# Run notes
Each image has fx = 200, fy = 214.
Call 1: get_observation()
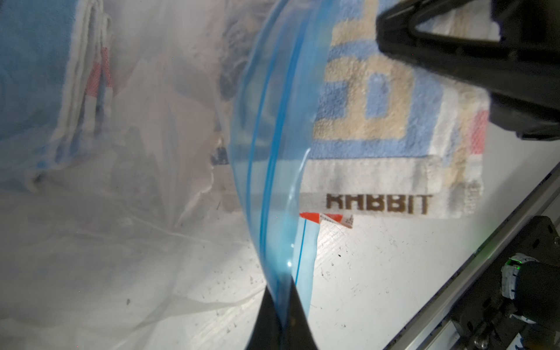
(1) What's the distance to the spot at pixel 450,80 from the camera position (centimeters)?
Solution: Its depth is about 8.4 cm.
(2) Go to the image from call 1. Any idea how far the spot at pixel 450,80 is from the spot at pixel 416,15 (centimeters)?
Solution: Approximately 3.0 cm.
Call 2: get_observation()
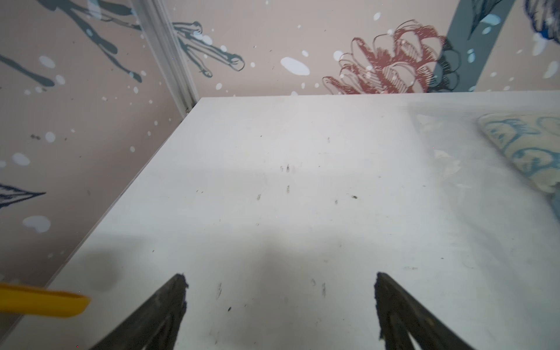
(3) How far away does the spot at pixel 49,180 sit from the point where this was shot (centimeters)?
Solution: 26.0 cm.
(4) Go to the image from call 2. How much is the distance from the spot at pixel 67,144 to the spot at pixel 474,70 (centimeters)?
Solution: approx 71.0 cm
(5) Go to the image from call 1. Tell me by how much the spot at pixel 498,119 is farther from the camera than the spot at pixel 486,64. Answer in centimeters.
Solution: I'd say 2.4 cm.
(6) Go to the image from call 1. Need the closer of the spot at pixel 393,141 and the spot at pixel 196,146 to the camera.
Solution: The spot at pixel 393,141 is the nearer one.
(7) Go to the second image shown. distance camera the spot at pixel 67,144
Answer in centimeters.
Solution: Looks like 27.7 cm.
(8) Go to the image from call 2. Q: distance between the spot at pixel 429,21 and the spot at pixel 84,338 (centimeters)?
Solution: They're about 61.7 cm apart.
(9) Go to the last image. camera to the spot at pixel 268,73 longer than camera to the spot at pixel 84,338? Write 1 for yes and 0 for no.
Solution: 1
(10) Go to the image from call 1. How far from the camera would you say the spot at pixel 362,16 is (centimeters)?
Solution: Its depth is about 9.9 cm.
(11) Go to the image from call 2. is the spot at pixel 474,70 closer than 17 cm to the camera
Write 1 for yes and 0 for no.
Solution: 0
